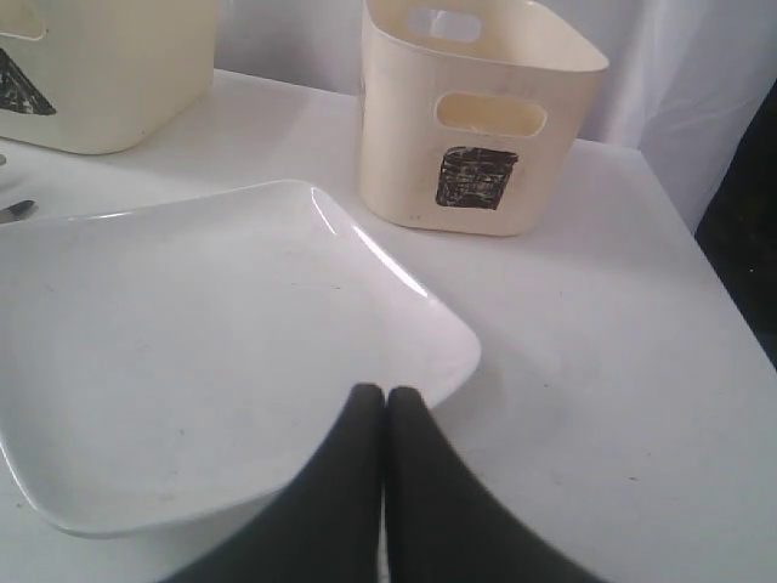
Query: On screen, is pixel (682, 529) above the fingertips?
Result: No.
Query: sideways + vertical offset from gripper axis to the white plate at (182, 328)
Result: Left by 12.2 centimeters and down by 9.3 centimeters.
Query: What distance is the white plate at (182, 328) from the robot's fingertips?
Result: 27.7 centimeters.
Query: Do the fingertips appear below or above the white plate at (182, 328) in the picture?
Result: Below.
